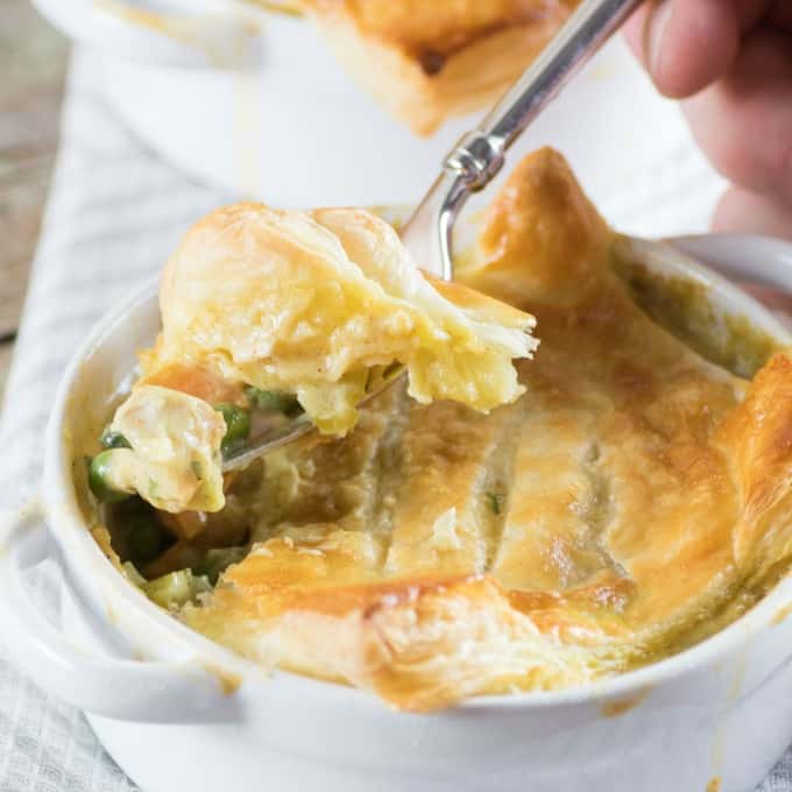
**Question:** Now find how far the golden puff pastry crust at pixel (x=325, y=316) is from the green pea at pixel (x=274, y=401). (in m) Just the number.
**Answer:** 0.022

**Question:** What's the depth of the golden puff pastry crust at pixel (x=325, y=316) in this frame? (in m) Just the number.
**Answer:** 0.308

**Question:** Depth reading at the green pea at pixel (x=274, y=401)? (in m) Just the number.
**Answer:** 0.326

**Question:** i need the depth for point (x=547, y=212)
(in m) Just the number.
**Answer:** 0.360

**Question:** Using depth, how far is point (x=547, y=212) from point (x=21, y=383)? (in m) Just the number.
**Answer:** 0.108

